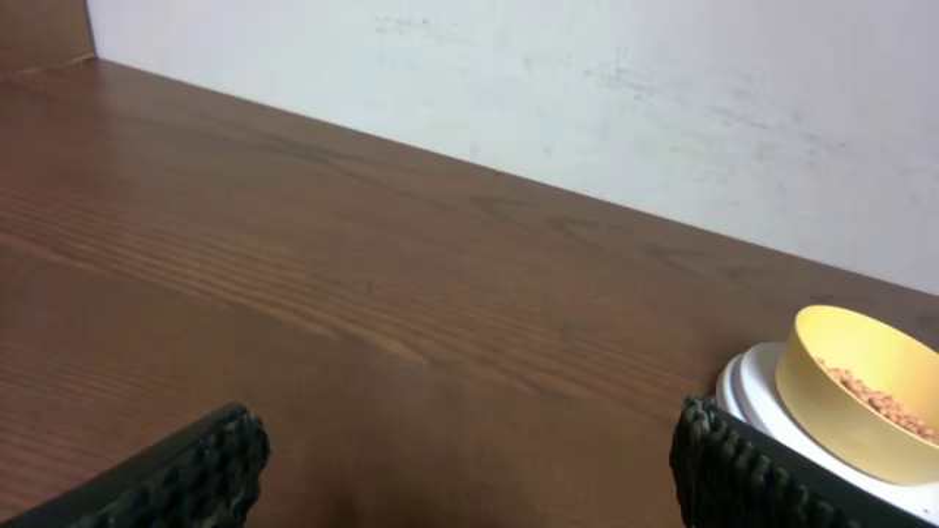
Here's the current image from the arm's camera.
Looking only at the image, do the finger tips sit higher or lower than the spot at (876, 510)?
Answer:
higher
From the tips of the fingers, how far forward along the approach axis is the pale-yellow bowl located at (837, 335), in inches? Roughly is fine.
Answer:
about 8 inches
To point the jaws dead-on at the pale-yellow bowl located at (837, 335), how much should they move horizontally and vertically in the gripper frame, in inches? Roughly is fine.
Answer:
right: 10 inches / down: 5 inches
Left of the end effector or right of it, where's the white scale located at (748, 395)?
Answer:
right
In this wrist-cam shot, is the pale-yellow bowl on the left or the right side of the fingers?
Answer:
right
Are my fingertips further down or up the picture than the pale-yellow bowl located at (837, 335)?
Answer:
down
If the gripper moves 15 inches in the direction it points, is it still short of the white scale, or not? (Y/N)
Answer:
N
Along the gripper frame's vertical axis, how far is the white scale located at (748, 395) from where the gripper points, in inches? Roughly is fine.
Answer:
down: 6 inches
